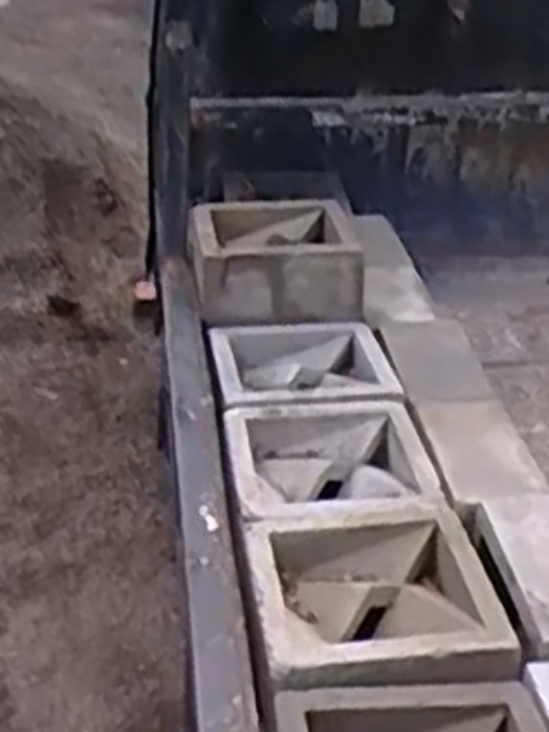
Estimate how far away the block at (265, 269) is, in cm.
147.5
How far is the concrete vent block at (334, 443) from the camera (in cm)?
114.0
